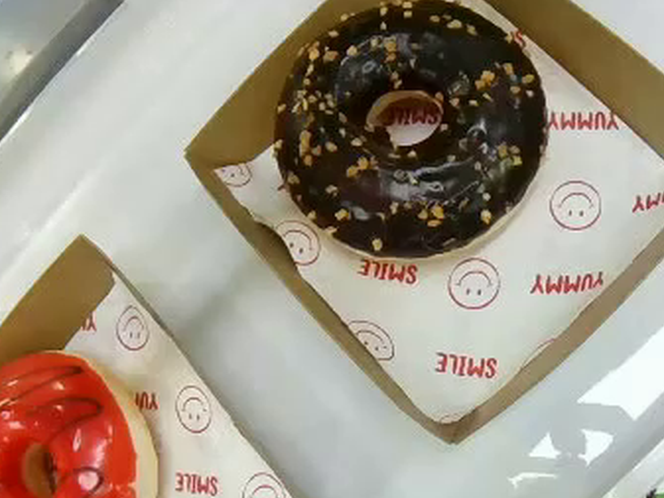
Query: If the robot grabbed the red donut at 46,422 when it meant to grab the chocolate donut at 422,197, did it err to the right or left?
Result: Left.
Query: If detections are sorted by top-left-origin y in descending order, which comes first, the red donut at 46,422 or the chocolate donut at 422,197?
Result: The red donut.
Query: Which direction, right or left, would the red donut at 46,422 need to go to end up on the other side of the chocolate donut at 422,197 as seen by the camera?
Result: Right.
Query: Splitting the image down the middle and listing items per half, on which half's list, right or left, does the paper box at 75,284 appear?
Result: Left.
